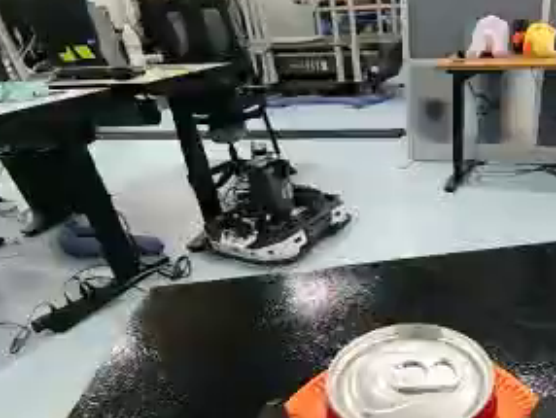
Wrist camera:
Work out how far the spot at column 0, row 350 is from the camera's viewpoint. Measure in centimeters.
199 cm.
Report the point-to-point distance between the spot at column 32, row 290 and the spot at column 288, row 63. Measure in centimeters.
412 cm.
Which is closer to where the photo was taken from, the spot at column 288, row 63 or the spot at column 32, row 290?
The spot at column 32, row 290.
